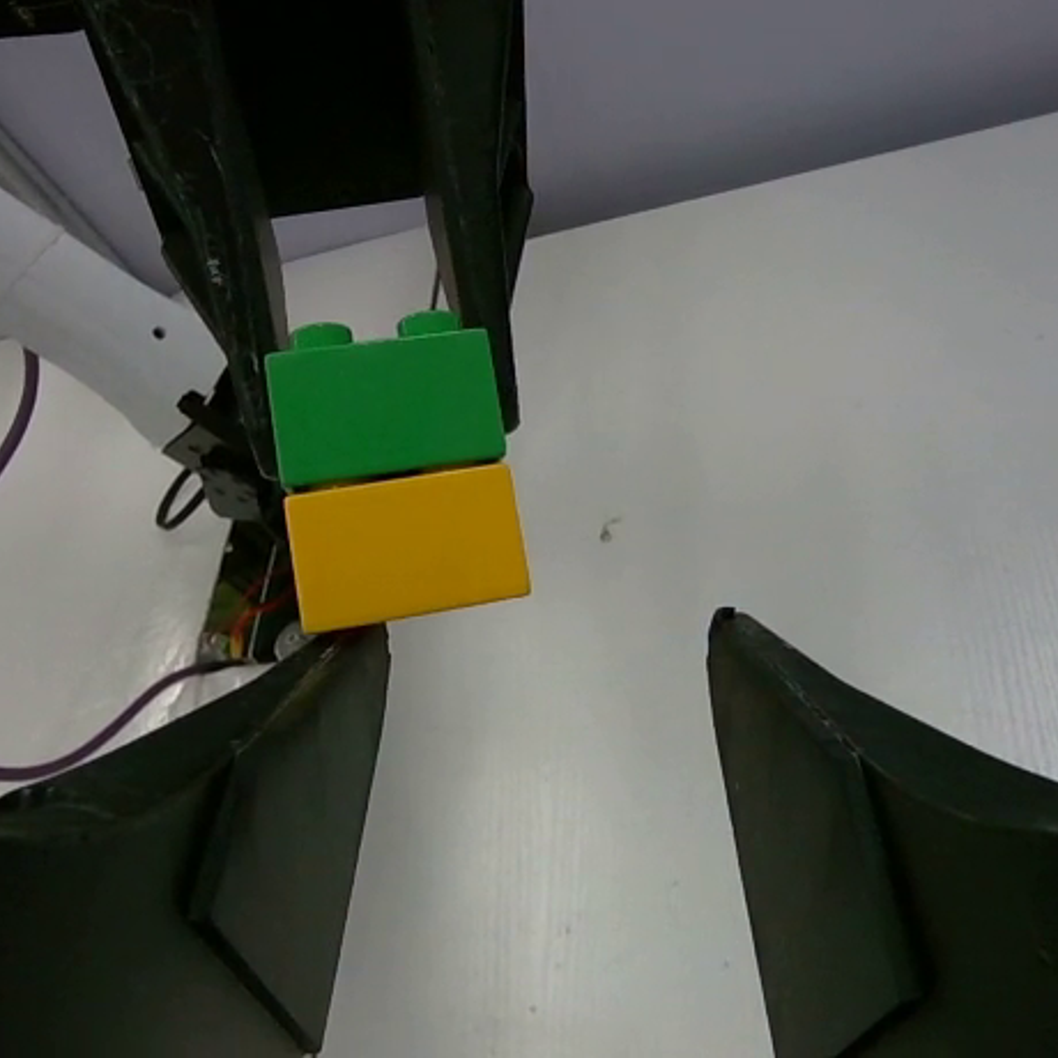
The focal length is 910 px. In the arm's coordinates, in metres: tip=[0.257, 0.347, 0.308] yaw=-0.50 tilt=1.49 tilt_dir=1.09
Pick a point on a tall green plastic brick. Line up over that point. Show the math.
Tall green plastic brick: at (401, 403)
Going straight down, the gripper lands at: (544, 629)
Error right in the image ≈ -0.007 m
Error up in the image ≈ 0.015 m
Image right, in the arm's axes = (cos(yaw), sin(yaw)) = (cos(-0.50), sin(-0.50)) = (0.878, -0.479)
Image up, in the arm's axes = (-sin(yaw), cos(yaw)) = (0.479, 0.878)
Move = error right * image right + error up * image up = -0.007 * (0.878, -0.479) + 0.015 * (0.479, 0.878) = (0.001, 0.017) m
Target = tip + move = (0.257, 0.347) + (0.001, 0.017) = (0.258, 0.364) m
Length of the move = sqrt(0.001^2 + 0.017^2) = 0.017 m
Lined up before moving (within 0.02 m)? 0.017 < 0.02, so yes
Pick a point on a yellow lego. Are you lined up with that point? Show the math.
Yellow lego: at (385, 550)
Going straight down, the gripper lands at: (544, 629)
Error right in the image ≈ -0.011 m
Error up in the image ≈ -0.004 m
Image right, in the arm's axes = (cos(yaw), sin(yaw)) = (cos(-0.50), sin(-0.50)) = (0.878, -0.479)
Image up, in the arm's axes = (-sin(yaw), cos(yaw)) = (0.479, 0.878)
Move = error right * image right + error up * image up = -0.011 * (0.878, -0.479) + (-0.004) * (0.479, 0.878) = (-0.012, 0.002) m
Target = tip + move = (0.257, 0.347) + (-0.012, 0.002) = (0.245, 0.349) m
Length of the move = sqrt((-0.012)^2 + 0.002^2) = 0.012 m
Lined up (within 0.02 m)? 0.012 < 0.02, so yes
